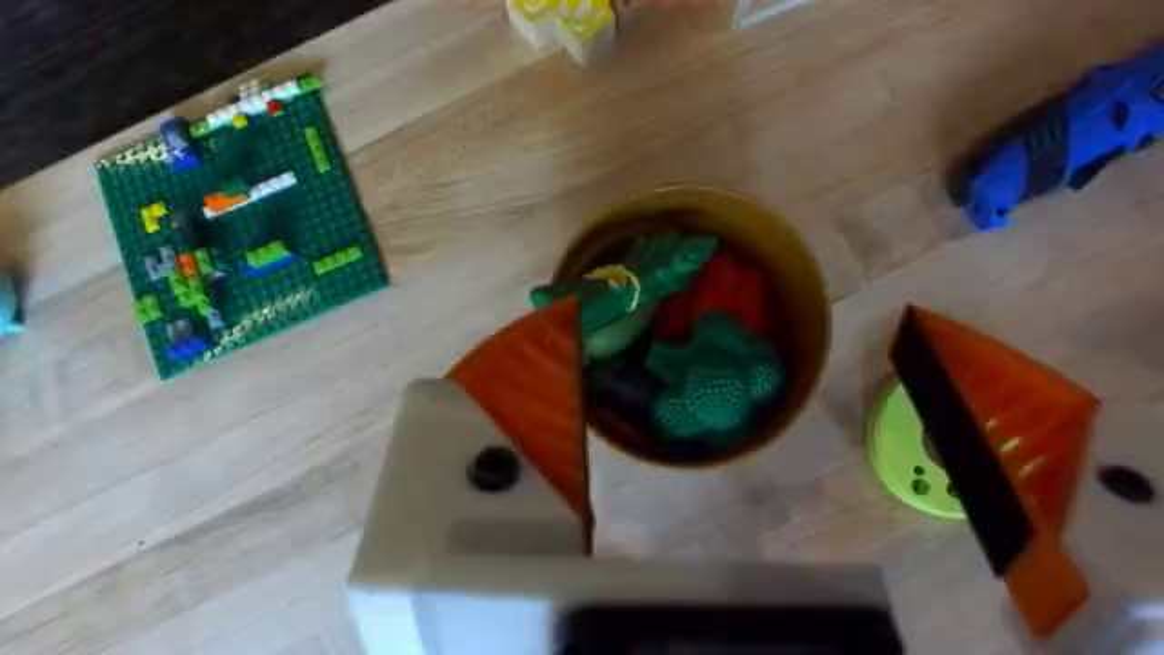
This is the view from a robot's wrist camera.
the dark-green vegetable distance from lens: 14.4 inches.
the green brick plate distance from lens: 18.2 inches.
the bucket distance from lens: 14.0 inches.
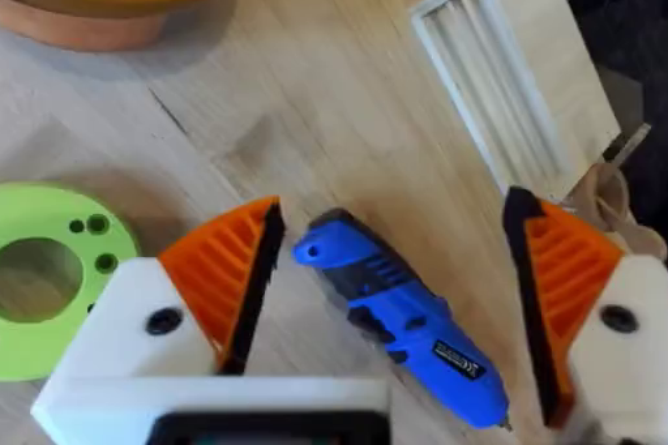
the white slotted tray distance from lens: 14.8 inches.
the blue screwdriver distance from lens: 11.7 inches.
